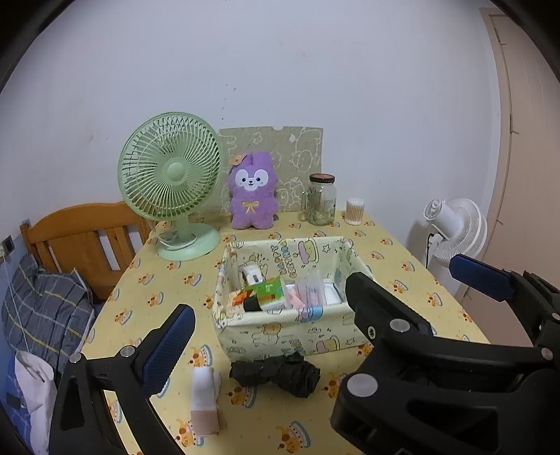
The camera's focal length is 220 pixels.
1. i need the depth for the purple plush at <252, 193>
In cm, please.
56.4 centimeters
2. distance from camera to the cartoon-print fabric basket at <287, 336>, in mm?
229 millimeters
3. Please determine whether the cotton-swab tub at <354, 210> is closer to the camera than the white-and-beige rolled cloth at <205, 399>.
No
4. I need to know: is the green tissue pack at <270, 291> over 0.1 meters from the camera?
Yes
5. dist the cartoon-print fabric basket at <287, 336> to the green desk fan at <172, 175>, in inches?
12.7 inches
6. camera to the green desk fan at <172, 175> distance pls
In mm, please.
334 millimeters
